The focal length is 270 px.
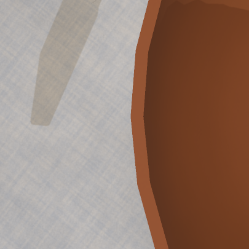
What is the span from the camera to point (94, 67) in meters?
0.126

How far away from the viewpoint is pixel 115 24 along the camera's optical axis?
0.415 ft

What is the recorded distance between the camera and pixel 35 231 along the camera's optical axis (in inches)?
4.95

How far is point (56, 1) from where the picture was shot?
0.421 ft

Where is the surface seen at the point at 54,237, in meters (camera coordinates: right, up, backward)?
(-0.032, -0.052, -0.125)

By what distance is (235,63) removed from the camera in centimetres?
11.4

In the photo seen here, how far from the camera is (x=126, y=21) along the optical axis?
0.126 m

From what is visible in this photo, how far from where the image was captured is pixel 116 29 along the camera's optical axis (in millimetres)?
126

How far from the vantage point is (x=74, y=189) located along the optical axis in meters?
0.125

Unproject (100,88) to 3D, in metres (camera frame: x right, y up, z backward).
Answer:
(-0.011, 0.017, -0.126)

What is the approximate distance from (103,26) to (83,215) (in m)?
0.089

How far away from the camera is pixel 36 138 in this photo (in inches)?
5.00

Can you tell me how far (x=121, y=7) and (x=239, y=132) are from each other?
7.9 centimetres

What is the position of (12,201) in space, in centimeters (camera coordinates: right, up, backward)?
(-5.3, -3.6, -12.7)
